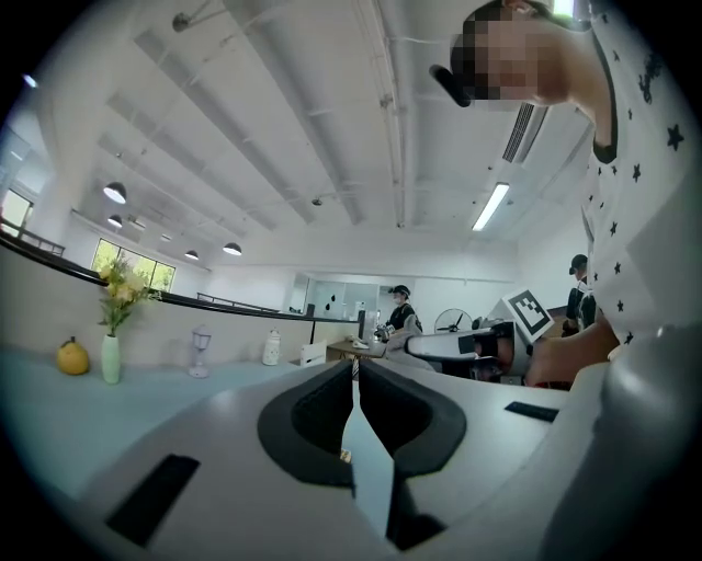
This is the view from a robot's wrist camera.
Estimate depth: the spot at (368, 127). Use m. Digits only. Answer: 1.65
is the spot at (396, 169) more distant from the lens than the spot at (317, 327)
(yes/no) Answer: Yes.
Has the spot at (276, 167) got more than 3.2 m of space between it and the camera? (yes/no) Answer: No.
Next: the spot at (233, 196) or the spot at (326, 239), which is closer to the camera? Answer: spot at (233, 196)
